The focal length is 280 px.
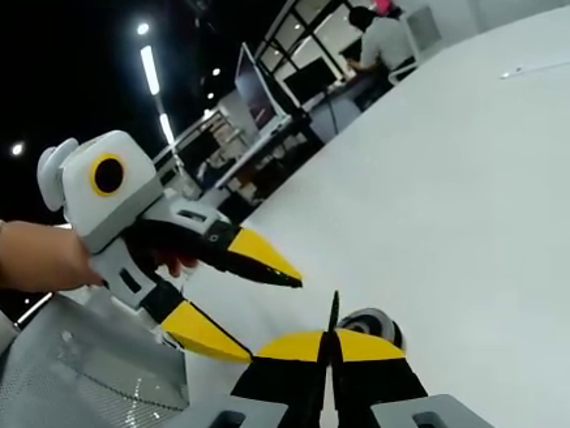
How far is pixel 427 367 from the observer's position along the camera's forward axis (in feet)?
0.357

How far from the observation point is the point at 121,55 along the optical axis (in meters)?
2.128

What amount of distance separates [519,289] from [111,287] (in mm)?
231

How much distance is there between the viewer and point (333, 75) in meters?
2.373

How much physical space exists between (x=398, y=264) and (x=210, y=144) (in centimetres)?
323.7

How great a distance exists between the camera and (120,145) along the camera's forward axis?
0.520 ft

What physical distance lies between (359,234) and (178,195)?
16.6cm

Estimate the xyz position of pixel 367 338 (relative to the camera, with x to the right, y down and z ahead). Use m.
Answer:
(0.029, 0.047, 0.091)

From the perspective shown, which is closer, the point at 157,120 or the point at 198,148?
the point at 198,148

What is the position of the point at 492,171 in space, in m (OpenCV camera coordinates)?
(0.166, -0.032, 0.174)

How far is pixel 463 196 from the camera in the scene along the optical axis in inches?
7.21

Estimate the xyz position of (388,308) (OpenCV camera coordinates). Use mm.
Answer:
(64, 62, 160)

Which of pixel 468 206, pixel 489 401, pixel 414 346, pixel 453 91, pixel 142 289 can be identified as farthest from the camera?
pixel 453 91

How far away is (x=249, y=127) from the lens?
4.182 m

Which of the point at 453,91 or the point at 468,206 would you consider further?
the point at 453,91

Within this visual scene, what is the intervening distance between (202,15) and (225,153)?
3520 millimetres

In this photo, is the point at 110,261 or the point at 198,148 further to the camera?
the point at 198,148

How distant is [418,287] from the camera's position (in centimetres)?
15.5

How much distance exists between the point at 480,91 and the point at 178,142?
4.538 meters

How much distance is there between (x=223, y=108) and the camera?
13.751 feet

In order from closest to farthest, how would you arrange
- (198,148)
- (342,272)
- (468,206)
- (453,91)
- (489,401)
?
1. (489,401)
2. (468,206)
3. (342,272)
4. (453,91)
5. (198,148)

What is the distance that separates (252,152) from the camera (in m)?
0.691

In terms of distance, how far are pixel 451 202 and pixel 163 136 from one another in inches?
188.90
